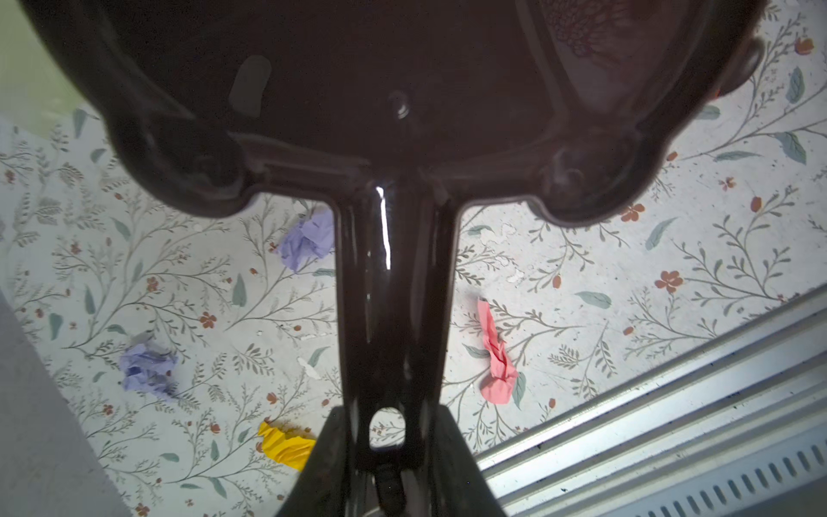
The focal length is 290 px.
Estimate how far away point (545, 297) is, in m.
0.258
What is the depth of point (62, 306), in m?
0.347
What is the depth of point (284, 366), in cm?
30.6
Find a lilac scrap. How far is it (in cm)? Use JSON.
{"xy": [308, 239], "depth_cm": 27.4}
